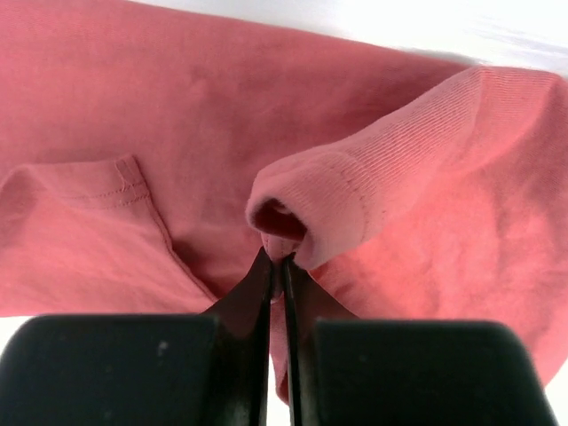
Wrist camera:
Q: what is distance between the spot at pixel <350, 293> and the spot at pixel <397, 269>
Give it in cm. Digits only.
A: 3
Q: Could you check if the spot at pixel <417, 14> is closer to the camera than 30 cm? (yes/no)
A: Yes.
Q: What is the depth value of the spot at pixel <350, 293>? Give it in cm. Digits only.
A: 18
